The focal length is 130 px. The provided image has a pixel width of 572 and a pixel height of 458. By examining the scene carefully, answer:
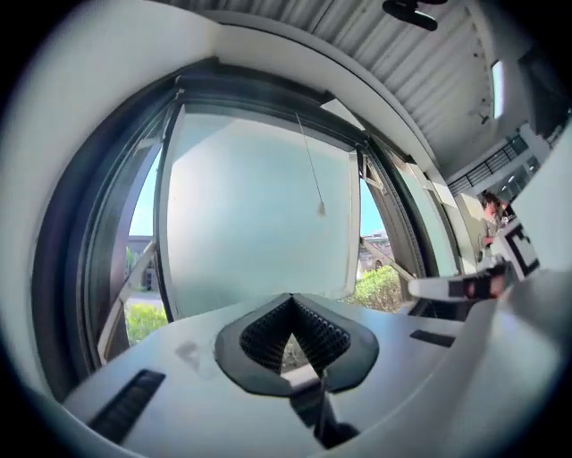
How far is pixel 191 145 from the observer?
0.346m

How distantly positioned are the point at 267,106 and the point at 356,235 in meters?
0.669

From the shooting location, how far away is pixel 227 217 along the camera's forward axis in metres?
0.410

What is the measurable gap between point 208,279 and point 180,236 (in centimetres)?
16.0

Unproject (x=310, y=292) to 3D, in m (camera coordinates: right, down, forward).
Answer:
(0.096, 0.283, 0.561)

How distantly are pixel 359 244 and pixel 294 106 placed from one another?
2.179ft

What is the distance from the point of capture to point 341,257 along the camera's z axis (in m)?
0.638

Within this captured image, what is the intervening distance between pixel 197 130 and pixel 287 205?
0.422m

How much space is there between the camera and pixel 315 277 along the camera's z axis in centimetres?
57.1

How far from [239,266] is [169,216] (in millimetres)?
275

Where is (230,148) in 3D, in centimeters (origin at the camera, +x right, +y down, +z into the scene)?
(-20.1, -27.2, 40.3)

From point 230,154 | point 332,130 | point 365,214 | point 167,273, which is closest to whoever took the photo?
point 167,273

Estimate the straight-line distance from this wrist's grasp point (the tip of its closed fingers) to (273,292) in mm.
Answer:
426

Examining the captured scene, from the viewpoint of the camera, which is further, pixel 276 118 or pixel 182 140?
pixel 276 118

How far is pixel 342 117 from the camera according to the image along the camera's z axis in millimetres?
705

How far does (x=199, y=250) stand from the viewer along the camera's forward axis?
37.2 cm

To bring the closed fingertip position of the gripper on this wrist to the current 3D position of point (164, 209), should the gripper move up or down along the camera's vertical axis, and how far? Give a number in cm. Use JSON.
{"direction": "up", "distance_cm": 10.8}

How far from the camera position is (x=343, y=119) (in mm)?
484

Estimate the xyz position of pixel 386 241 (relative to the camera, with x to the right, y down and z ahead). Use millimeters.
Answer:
(432, 61, 522)

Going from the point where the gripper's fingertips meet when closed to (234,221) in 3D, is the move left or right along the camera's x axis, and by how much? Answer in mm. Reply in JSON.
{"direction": "left", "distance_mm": 184}

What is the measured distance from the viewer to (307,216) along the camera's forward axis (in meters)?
0.543

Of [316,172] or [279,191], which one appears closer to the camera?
[279,191]

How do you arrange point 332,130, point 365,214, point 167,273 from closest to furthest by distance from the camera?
point 167,273 < point 332,130 < point 365,214

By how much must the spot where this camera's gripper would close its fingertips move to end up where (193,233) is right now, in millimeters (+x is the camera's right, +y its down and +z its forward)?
(-300, -36, 254)

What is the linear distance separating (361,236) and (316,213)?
267mm

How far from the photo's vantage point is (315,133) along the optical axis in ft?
1.706

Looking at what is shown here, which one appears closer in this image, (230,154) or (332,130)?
(230,154)
